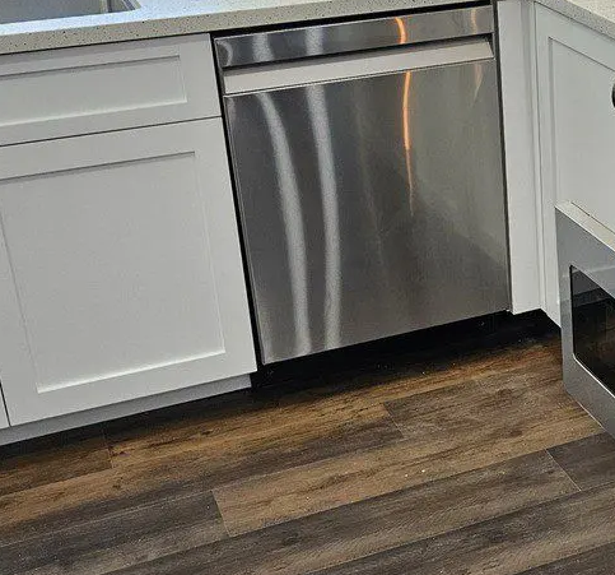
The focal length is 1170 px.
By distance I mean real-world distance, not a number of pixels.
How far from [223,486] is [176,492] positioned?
3.7 inches

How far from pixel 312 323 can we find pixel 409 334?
0.30 metres

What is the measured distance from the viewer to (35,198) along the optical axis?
2362 mm

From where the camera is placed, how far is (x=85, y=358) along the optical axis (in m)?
2.52

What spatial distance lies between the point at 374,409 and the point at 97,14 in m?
1.02

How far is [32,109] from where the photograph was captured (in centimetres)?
230

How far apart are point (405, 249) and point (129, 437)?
2.40 ft

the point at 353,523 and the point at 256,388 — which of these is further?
the point at 256,388

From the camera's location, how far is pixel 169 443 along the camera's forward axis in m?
2.58

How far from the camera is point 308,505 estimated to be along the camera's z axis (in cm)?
230

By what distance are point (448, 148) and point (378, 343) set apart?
53 cm

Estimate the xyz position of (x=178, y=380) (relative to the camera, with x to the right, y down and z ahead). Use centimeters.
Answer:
(-28, 20, 259)

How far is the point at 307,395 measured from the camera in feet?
8.82

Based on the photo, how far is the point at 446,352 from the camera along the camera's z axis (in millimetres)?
2790

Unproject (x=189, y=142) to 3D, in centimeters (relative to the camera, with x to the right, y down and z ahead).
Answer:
(-23, -29, 240)

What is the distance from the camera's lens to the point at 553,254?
2674 mm

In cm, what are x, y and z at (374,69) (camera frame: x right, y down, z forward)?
(14, -45, 242)

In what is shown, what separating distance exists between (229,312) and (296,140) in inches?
15.9

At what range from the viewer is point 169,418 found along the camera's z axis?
267 centimetres

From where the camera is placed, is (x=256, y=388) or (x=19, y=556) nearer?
(x=19, y=556)
